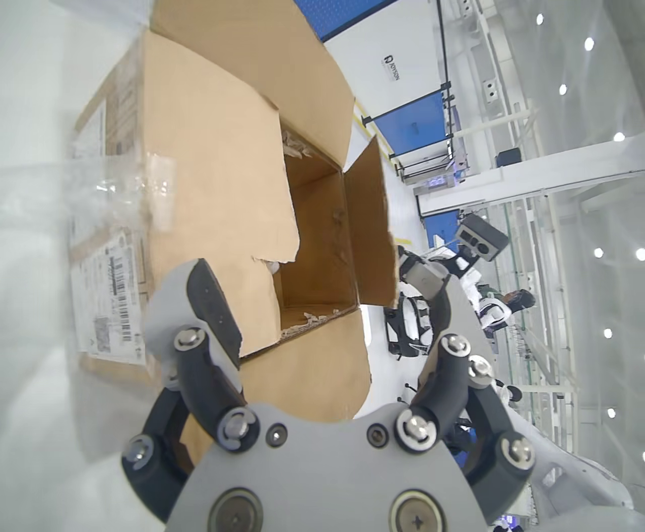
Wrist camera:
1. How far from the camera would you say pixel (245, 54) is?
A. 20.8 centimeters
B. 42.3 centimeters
A.
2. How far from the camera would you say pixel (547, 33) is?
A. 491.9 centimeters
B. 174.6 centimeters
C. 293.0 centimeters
A.
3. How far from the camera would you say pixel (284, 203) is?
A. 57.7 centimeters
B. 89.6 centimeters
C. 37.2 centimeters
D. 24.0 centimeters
D.
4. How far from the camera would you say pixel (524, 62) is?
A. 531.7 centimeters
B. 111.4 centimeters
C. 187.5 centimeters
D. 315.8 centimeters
A.
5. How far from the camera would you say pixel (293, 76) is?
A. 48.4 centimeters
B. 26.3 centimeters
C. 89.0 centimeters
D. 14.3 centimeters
B.
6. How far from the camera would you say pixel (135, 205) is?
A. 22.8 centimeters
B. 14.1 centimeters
B.
